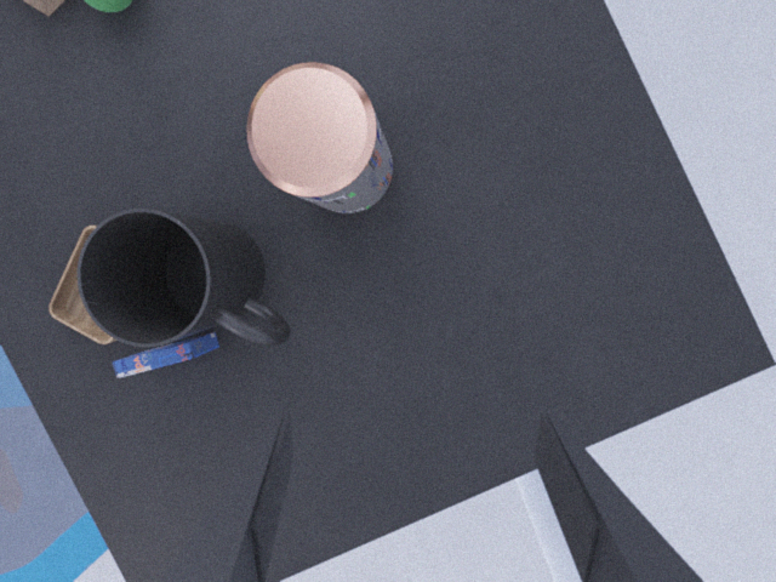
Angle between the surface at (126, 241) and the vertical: 0°
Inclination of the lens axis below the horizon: 84°
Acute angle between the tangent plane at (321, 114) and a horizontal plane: 0°
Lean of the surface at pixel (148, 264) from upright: 1°
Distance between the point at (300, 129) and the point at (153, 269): 0.183 m
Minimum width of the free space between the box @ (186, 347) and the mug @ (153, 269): 0.007 m
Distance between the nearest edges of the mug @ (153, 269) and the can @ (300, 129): 0.055 m
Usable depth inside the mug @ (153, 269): 0.093 m
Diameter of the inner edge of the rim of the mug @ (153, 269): 0.075 m
